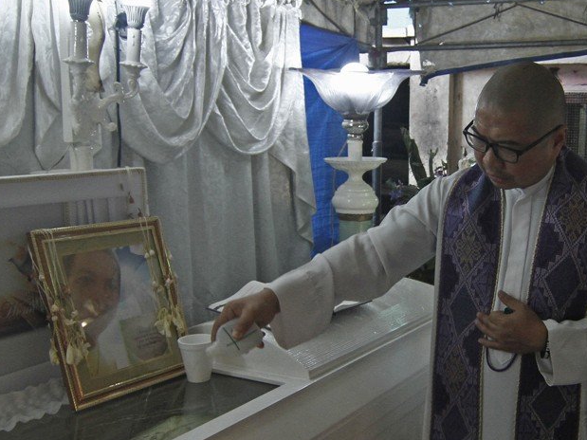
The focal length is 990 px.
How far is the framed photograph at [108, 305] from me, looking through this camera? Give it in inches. about 63.2 in
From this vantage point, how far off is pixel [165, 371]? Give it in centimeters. about 167.8 cm
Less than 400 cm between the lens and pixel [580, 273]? yes
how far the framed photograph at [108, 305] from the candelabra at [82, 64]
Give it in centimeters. about 42.9 cm
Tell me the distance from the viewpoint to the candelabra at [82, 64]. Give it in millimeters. about 1689 mm
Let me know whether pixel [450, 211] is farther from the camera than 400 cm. no
